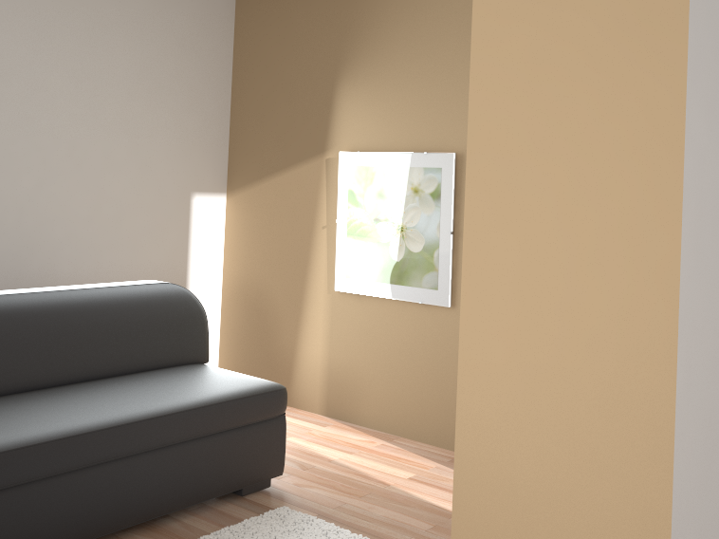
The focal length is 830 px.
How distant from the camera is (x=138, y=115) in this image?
16.3ft

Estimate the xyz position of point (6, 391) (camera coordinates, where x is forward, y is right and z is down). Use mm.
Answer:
(3418, -1388, 471)

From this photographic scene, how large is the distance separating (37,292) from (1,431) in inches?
35.1

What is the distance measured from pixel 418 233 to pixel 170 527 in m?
1.93

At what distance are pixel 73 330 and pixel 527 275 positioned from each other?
3.14 m

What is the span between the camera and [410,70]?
4.55 metres

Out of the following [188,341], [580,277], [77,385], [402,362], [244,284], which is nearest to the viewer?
[580,277]

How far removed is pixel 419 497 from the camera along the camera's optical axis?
3.83m

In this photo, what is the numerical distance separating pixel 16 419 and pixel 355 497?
1468 millimetres

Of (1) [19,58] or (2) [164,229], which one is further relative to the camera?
(2) [164,229]

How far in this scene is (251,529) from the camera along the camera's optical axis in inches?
131

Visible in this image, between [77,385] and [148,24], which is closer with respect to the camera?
[77,385]

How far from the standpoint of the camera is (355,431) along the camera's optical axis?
4797 mm

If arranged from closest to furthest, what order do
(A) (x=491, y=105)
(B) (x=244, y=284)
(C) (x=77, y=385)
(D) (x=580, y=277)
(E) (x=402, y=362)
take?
(D) (x=580, y=277) → (A) (x=491, y=105) → (C) (x=77, y=385) → (E) (x=402, y=362) → (B) (x=244, y=284)

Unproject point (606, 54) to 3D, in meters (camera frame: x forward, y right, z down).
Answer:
(0.84, 0.26, -0.22)

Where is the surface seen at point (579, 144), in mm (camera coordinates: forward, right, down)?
(868, 233, -131)

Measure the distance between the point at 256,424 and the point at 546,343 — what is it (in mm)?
2961

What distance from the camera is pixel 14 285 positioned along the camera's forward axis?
4.53m

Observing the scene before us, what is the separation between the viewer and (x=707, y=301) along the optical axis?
878 mm

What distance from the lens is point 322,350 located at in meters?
5.07

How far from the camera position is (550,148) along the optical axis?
2.92ft

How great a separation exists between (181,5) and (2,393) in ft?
9.00

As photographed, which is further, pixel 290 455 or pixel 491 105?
pixel 290 455
